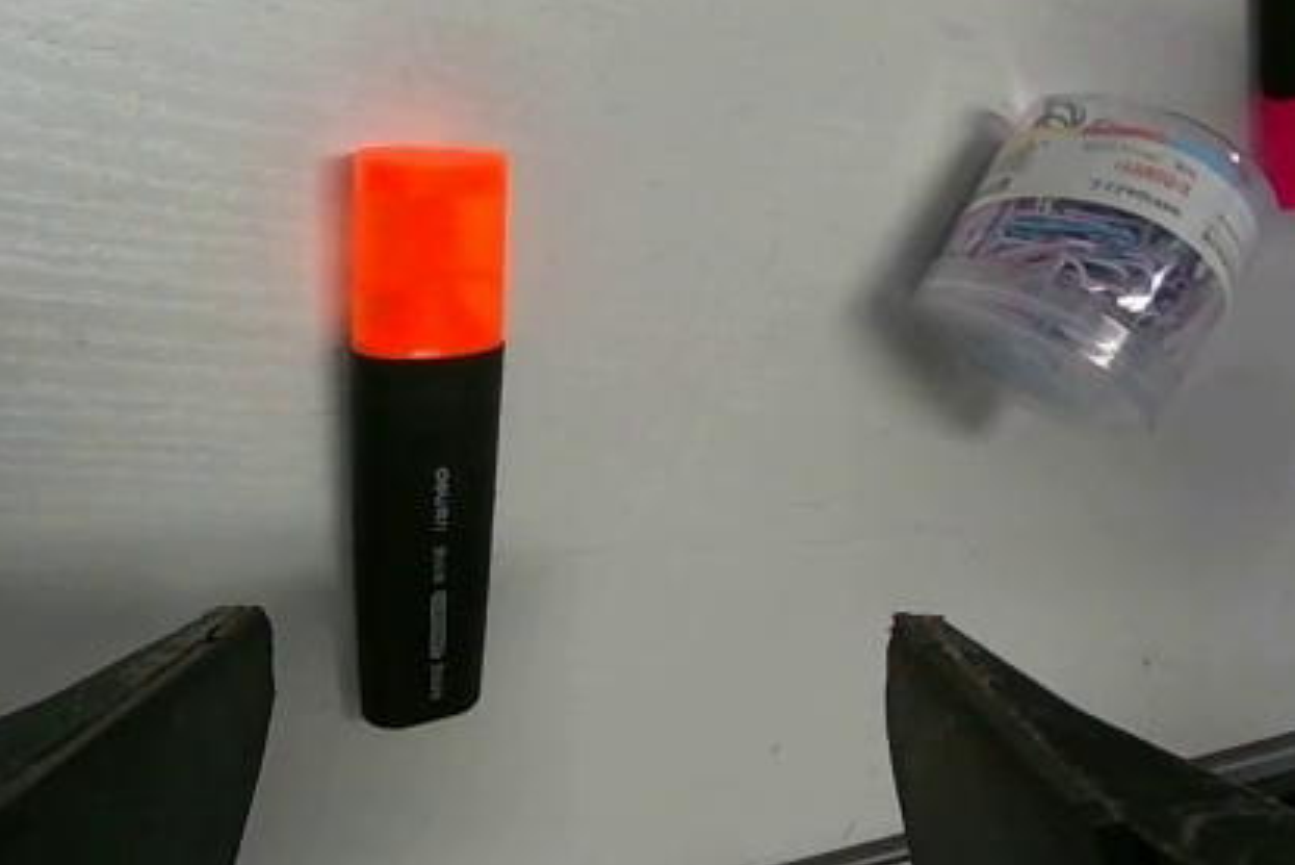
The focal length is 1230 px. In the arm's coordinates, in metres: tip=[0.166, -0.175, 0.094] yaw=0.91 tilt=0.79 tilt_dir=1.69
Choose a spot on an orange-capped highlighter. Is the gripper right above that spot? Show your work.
Orange-capped highlighter: at (425, 460)
Where the gripper would land: (310, 459)
Error right in the image ≈ 0.015 m
Error up in the image ≈ 0.002 m
Image right, in the arm's axes = (cos(yaw), sin(yaw)) = (cos(0.91), sin(0.91)) = (0.614, 0.790)
Image up, in the arm's axes = (-sin(yaw), cos(yaw)) = (-0.790, 0.614)
Move = error right * image right + error up * image up = 0.015 * (0.614, 0.790) + 0.002 * (-0.790, 0.614) = (0.008, 0.013) m
Target = tip + move = (0.166, -0.175) + (0.008, 0.013) = (0.174, -0.162) m
Length of the move = sqrt(0.008^2 + 0.013^2) = 0.015 m
Lined up (within 0.02 m)? 0.015 < 0.02, so yes
